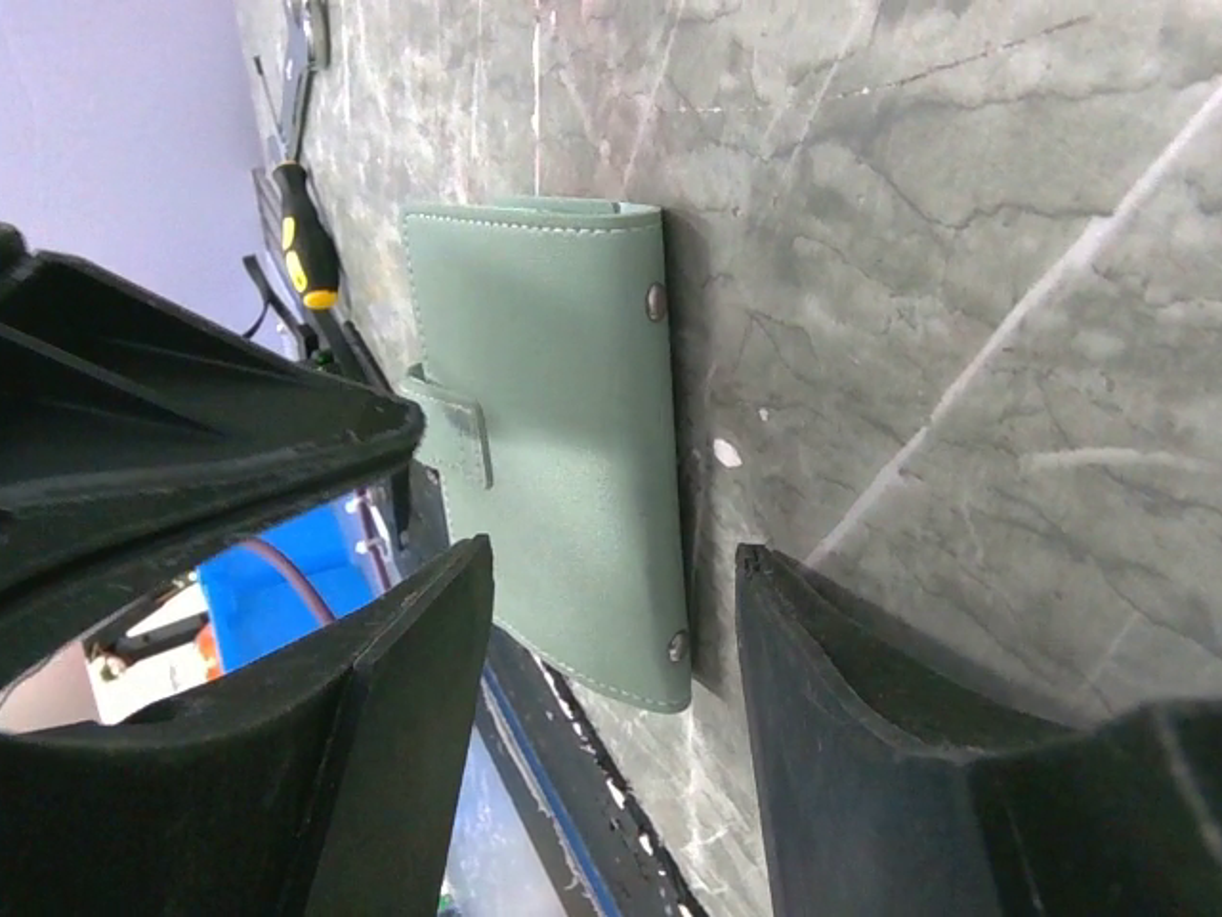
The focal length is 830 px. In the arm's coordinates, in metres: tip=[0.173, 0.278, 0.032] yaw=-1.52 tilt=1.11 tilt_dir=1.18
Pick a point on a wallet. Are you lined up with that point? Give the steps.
Wallet: at (541, 377)
Spot straight below the gripper: (722, 524)
Gap right in the picture ≈ -0.033 m
Gap up in the picture ≈ 0.024 m
Picture right, in the arm's axes = (cos(yaw), sin(yaw)) = (cos(-1.52), sin(-1.52)) = (0.051, -0.999)
Picture up, in the arm's axes = (-sin(yaw), cos(yaw)) = (0.999, 0.051)
Move = gap right × picture right + gap up × picture up = -0.033 × (0.051, -0.999) + 0.024 × (0.999, 0.051) = (0.022, 0.034) m
Goal = tip + move = (0.173, 0.278) + (0.022, 0.034) = (0.195, 0.312) m
Length of the move = √(0.022² + 0.034²) = 0.040 m
Lined up (within 0.02 m)? 0.040 ≥ 0.02, so no
